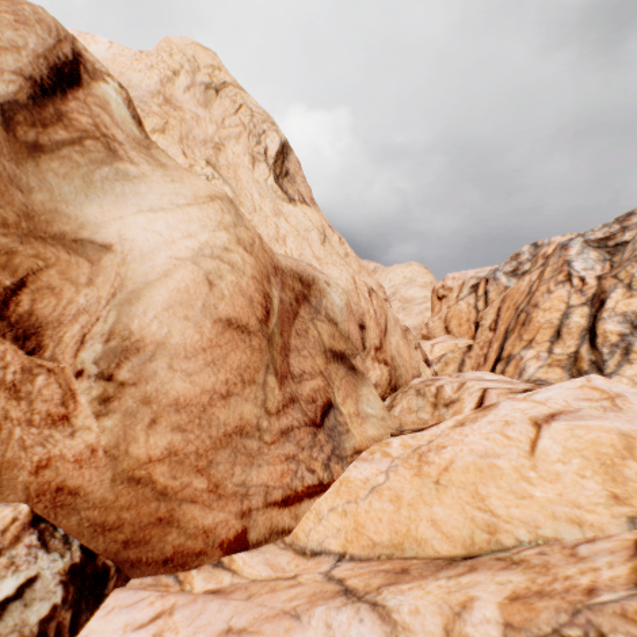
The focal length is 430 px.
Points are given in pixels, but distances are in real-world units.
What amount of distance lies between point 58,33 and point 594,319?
67.6 ft

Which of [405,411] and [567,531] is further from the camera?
[405,411]

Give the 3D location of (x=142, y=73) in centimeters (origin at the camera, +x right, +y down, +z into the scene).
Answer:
(-630, -870, 1688)

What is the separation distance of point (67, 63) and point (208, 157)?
290 inches

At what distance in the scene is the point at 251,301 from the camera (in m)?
8.27

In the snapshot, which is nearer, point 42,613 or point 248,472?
point 42,613

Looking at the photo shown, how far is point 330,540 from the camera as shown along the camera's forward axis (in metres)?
8.02

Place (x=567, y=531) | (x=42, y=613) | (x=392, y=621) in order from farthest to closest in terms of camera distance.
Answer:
(x=567, y=531)
(x=42, y=613)
(x=392, y=621)

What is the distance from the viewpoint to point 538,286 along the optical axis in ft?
79.0

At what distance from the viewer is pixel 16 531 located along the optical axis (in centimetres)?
595

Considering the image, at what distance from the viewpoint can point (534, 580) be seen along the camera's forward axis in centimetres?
462

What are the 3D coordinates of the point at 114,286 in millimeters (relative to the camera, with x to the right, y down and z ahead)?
(-3414, -493, 7484)

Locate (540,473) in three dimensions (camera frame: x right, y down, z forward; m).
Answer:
(3.85, 2.71, 7.18)

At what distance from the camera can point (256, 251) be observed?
895cm

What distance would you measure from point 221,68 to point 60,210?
1299cm

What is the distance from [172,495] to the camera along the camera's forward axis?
7.18 m

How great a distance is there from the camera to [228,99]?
16.9m

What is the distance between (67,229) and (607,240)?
25297mm

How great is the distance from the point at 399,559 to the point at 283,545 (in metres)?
2.47

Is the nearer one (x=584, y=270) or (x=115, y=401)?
(x=115, y=401)

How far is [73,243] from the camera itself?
7627 mm

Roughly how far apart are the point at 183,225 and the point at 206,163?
8.53 m

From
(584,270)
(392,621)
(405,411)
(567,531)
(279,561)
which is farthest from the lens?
(584,270)
